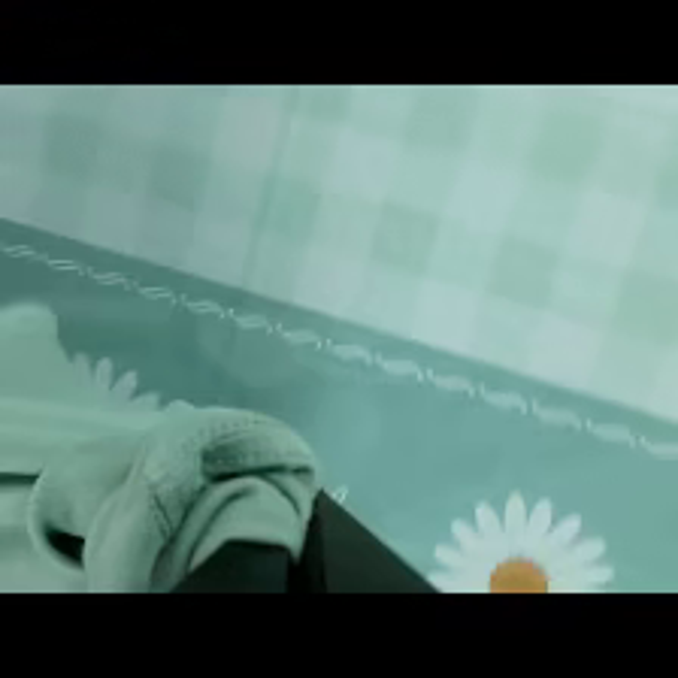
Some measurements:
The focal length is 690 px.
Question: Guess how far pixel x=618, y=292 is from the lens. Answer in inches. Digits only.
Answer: 17.7

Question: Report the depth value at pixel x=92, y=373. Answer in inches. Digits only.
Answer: 19.7

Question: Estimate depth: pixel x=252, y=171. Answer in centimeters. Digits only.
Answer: 47.1

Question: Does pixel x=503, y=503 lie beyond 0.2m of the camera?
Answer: yep

